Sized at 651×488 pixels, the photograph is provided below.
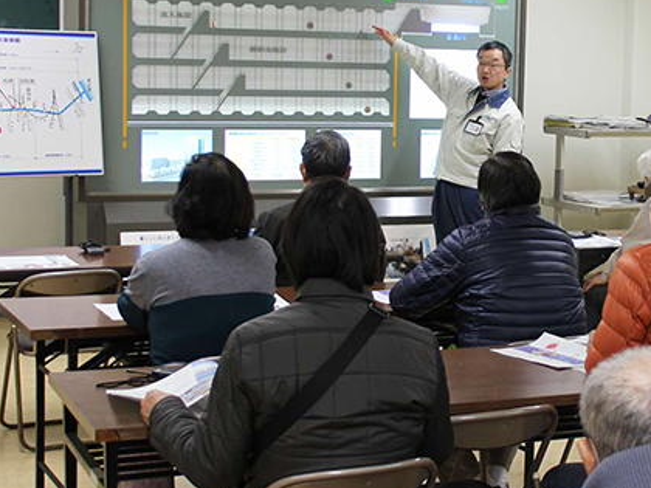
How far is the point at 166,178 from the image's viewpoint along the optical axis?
7168mm

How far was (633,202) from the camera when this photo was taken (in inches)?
297

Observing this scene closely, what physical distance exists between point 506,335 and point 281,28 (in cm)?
377

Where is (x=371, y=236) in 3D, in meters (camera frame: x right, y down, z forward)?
(0.09, -0.02, 2.59)

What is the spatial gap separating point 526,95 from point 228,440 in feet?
20.1

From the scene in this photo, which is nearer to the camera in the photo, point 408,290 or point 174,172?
point 408,290

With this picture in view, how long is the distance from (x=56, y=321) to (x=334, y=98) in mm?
3727

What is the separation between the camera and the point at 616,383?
5.42 feet

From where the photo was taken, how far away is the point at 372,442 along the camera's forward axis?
2544mm

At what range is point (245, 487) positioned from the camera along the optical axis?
8.87 feet

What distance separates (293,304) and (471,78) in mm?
5108

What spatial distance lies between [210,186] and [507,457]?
119 centimetres

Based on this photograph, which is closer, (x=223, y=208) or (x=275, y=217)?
(x=223, y=208)

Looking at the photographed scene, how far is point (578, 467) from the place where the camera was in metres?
3.14

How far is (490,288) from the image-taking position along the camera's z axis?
388 cm

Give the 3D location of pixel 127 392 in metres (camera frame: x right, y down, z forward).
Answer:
(-0.44, 0.33, 2.96)

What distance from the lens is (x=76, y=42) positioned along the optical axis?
6.76 m

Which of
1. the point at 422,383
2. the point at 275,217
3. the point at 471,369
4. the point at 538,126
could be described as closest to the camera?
the point at 422,383

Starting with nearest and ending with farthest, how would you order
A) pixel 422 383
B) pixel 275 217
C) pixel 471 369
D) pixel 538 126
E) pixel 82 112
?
pixel 422 383, pixel 471 369, pixel 275 217, pixel 82 112, pixel 538 126

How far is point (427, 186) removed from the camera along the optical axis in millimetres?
7671

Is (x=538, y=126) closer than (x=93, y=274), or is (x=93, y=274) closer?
(x=93, y=274)

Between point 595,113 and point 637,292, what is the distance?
5.71 m

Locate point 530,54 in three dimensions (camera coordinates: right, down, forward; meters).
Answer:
(1.35, -1.25, 8.26)
